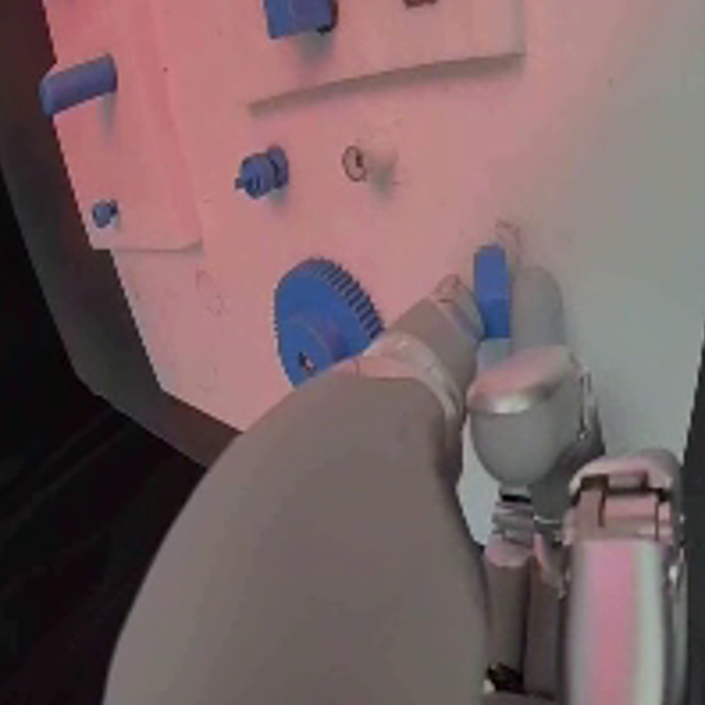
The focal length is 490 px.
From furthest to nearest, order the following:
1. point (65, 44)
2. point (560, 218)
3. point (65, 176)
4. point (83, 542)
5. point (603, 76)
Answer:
point (83, 542), point (65, 176), point (65, 44), point (560, 218), point (603, 76)

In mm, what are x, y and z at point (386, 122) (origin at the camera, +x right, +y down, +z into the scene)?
(10, -60, 150)

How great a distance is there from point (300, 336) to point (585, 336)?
4.24 inches

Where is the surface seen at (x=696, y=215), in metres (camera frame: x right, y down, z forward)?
(0.085, -0.030, 0.099)

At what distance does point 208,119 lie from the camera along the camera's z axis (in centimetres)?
20.7

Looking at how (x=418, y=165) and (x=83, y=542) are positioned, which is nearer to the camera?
(x=418, y=165)

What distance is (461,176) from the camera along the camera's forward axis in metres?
0.140

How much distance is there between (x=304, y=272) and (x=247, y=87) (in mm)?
62

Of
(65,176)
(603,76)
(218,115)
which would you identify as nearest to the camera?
(603,76)

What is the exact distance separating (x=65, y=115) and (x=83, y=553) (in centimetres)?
75.7

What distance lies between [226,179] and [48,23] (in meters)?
0.220

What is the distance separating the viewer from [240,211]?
22.0cm

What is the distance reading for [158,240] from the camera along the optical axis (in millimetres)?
263

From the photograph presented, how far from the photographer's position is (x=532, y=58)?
11.2cm

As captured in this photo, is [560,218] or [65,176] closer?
[560,218]

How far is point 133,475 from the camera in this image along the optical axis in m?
0.989

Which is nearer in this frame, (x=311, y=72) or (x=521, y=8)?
(x=521, y=8)

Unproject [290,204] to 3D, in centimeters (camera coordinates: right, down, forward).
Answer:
(-2.6, -4.9, 19.6)

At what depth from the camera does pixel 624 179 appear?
0.108 metres

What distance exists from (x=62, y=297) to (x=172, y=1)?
1.391 feet

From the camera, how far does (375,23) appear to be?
0.129 m

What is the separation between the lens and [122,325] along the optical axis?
400 millimetres

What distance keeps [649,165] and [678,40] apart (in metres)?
0.027
